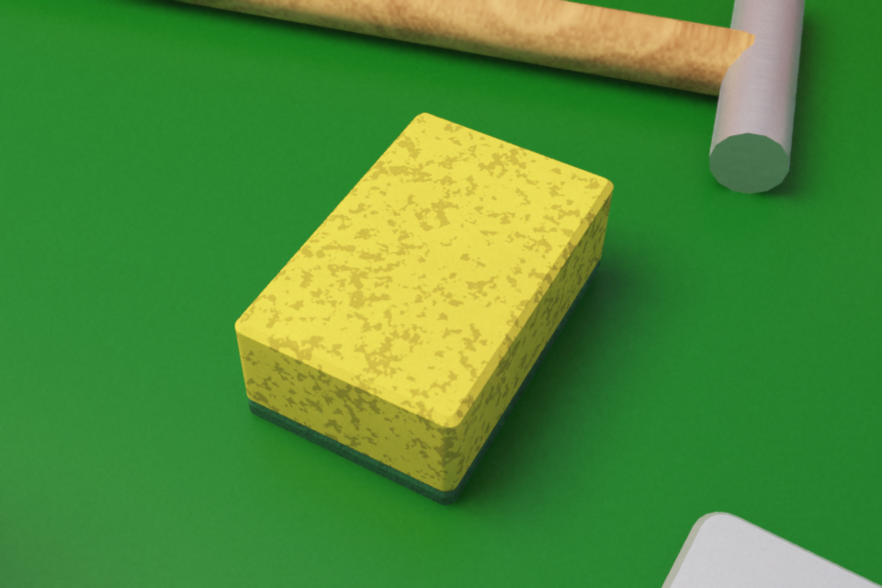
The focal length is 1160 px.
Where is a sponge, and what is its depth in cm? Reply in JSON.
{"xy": [425, 304], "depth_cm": 31.5}
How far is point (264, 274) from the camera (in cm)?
37.5
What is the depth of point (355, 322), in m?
0.310
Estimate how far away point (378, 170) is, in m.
0.350
